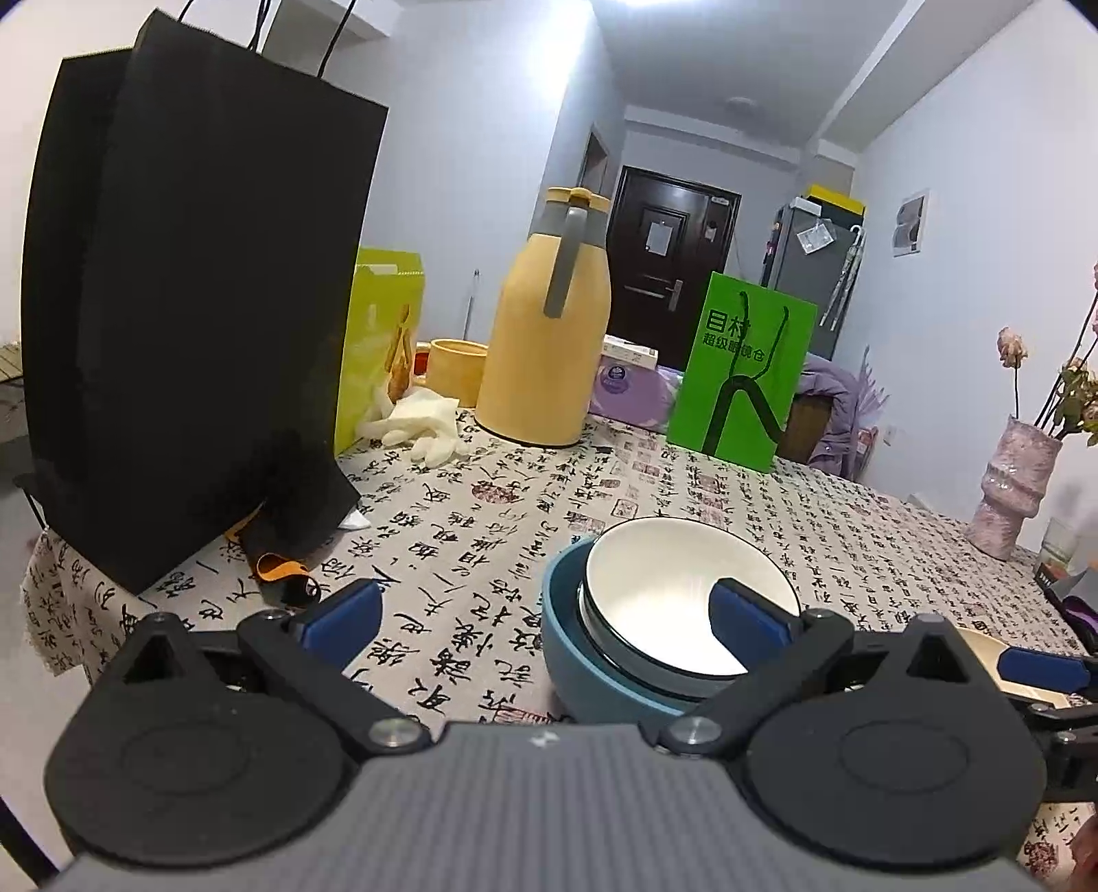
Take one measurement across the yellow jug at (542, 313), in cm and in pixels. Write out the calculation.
Physical size ≈ 14.1 cm
Edge pixels: (497, 303), (607, 329)
Size in pixels = √((607 − 497)² + (329 − 303)²) = 113 px
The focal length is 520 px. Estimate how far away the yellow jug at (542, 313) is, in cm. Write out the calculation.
Distance = focal length × physical size / size in pixels = 520 × 14.1 / 113 = 64.9 cm
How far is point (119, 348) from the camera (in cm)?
19.3
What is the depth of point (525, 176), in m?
2.739
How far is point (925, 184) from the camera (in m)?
1.788
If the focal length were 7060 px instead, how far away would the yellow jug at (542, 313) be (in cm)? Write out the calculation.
Distance = focal length × physical size / size in pixels = 7060 × 14.1 / 113 = 880.9 cm
